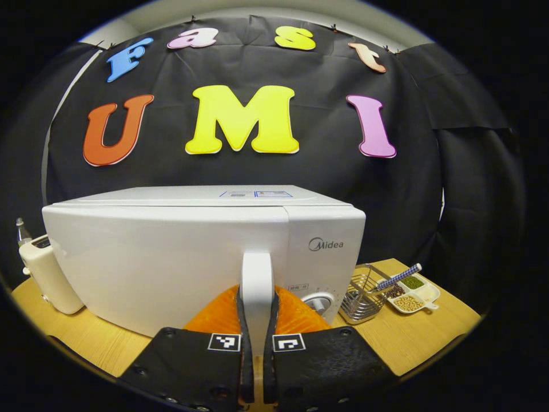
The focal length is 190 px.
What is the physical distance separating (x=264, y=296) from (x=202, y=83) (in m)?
0.653

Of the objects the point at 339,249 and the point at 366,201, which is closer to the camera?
the point at 339,249

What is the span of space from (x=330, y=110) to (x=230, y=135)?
0.344 meters

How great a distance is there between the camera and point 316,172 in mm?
519

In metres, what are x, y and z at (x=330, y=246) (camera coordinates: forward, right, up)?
(0.137, 0.045, -0.036)

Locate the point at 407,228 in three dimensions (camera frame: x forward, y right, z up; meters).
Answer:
(0.558, 0.509, -0.092)

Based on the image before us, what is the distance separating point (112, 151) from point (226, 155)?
386mm

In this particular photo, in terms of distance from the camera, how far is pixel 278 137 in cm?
50.2

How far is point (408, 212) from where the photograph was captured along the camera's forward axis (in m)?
0.553

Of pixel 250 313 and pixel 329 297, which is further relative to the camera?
pixel 329 297

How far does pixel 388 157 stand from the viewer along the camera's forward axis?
0.536 metres

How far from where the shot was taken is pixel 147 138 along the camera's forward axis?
1.371ft

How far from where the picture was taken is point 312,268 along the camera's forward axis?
14.0cm

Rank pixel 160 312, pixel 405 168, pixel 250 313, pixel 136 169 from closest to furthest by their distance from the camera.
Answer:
pixel 250 313, pixel 160 312, pixel 136 169, pixel 405 168

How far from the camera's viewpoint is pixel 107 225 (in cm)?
11.2

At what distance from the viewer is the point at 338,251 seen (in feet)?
0.456

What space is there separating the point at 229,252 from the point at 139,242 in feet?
0.266

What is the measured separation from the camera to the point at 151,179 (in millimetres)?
435

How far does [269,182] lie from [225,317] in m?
0.446

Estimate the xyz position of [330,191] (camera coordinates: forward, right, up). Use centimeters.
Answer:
(52.6, 16.7, 4.7)

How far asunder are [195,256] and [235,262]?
0.032 meters

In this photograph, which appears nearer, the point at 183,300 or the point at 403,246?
the point at 183,300

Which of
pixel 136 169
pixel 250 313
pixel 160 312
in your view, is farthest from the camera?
pixel 136 169
